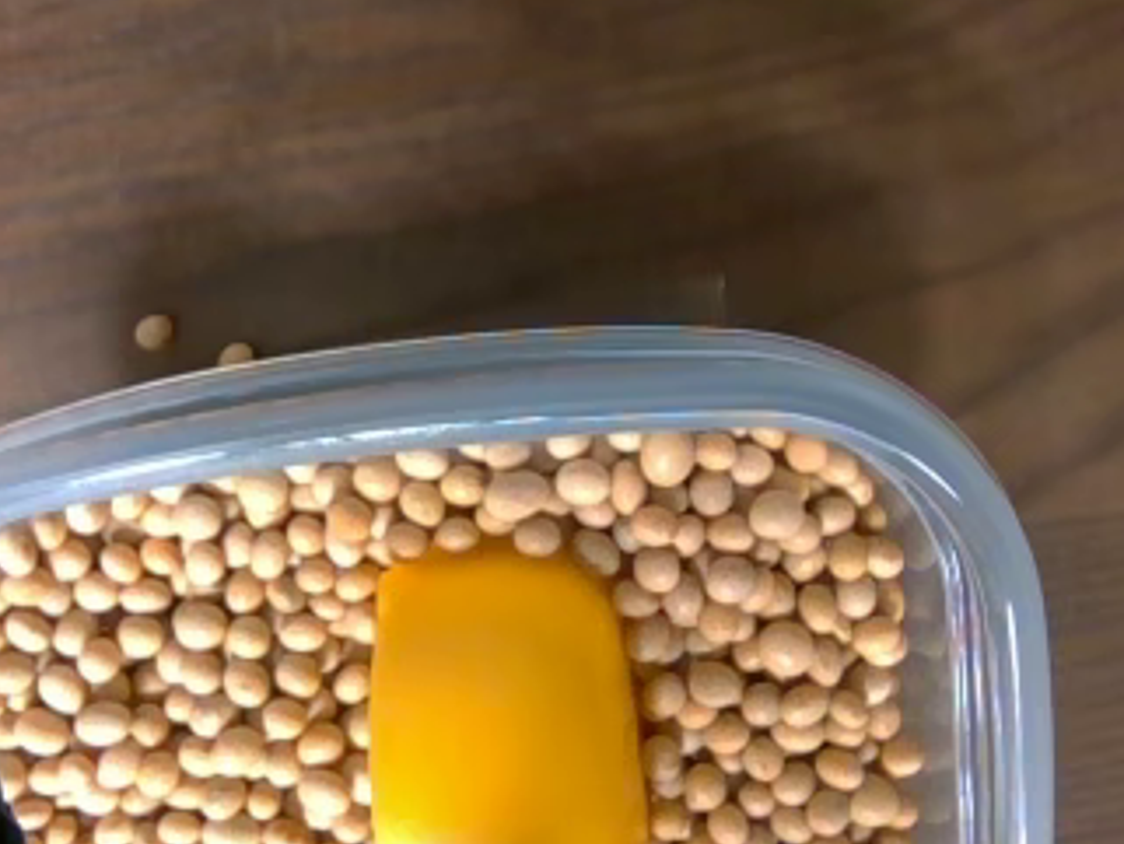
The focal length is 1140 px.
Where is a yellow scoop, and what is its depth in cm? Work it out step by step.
Position in the image: (509, 786)
Endpoints: (374, 812), (641, 807)
Size in pixels = √((641 - 374)² + (812 - 807)²) = 267 px
Physical size ≈ 3.7 cm
Distance = focal length × physical size / size in pixels = 1140 × 3.7 / 267 = 15.8 cm
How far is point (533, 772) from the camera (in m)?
0.152
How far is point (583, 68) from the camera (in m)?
0.196
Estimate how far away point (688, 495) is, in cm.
15.7
